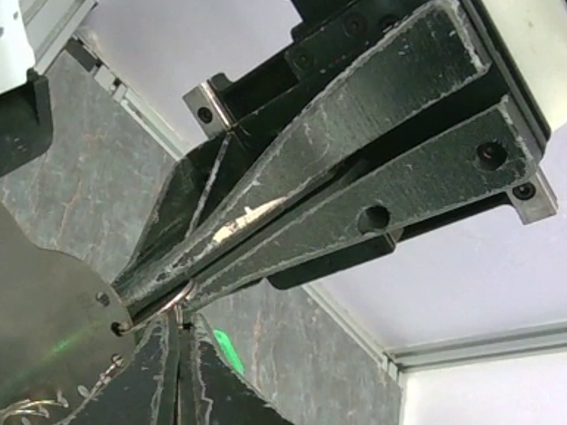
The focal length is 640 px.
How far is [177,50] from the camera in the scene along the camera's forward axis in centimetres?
72.4

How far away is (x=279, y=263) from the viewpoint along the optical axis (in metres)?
0.172

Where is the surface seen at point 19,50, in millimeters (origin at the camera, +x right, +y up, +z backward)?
(-166, 102, -387)

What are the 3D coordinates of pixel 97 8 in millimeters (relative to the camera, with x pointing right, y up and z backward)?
(-207, 228, -701)

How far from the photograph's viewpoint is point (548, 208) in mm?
189

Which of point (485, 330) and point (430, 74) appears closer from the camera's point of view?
point (430, 74)

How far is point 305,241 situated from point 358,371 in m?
0.777

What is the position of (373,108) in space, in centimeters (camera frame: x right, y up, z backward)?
(2.2, 2.6, -17.0)

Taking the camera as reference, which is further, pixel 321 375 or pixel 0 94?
pixel 321 375

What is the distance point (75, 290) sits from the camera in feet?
0.528

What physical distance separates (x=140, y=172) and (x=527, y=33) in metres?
0.549

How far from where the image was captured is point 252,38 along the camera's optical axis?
0.696m

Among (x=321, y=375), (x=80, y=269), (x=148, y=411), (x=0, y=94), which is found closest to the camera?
(x=148, y=411)

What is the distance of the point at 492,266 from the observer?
87.5 centimetres

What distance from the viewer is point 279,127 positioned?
7.87 inches

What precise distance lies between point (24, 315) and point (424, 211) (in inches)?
4.41

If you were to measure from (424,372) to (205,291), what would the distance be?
0.935 metres

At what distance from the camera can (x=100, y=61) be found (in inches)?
27.50

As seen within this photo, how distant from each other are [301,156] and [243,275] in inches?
1.37

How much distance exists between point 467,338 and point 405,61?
0.897m

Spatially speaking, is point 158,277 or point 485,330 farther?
point 485,330

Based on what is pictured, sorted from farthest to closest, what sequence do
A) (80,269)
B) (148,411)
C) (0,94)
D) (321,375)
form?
(321,375) → (0,94) → (80,269) → (148,411)

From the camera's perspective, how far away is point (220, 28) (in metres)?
0.694
